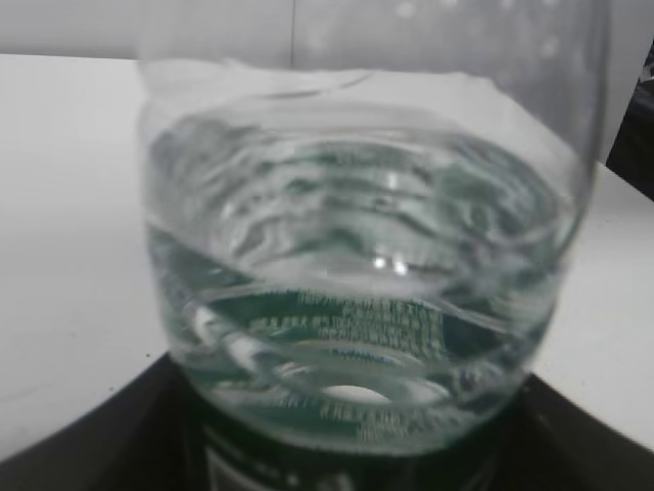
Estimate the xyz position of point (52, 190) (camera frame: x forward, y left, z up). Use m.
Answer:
(0.260, 0.141, 0.019)

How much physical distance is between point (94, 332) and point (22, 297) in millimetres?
36

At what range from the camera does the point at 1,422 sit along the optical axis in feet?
0.474

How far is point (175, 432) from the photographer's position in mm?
89

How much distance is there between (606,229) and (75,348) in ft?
0.939

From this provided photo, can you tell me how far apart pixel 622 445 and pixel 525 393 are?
0.058 ft

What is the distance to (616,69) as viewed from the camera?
1.676 ft

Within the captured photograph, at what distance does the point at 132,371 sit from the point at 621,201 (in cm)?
31.7

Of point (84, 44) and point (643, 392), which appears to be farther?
point (84, 44)

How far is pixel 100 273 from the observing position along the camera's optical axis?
20.8 cm

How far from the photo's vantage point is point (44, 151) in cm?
29.6

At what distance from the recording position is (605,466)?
0.215ft

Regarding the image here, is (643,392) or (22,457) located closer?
(22,457)

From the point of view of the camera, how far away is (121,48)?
471mm

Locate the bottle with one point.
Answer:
[368,287]

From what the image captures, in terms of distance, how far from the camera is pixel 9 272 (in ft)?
0.662

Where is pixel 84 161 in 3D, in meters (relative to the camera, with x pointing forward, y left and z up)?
(0.292, 0.140, 0.039)

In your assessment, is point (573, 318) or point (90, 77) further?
point (90, 77)
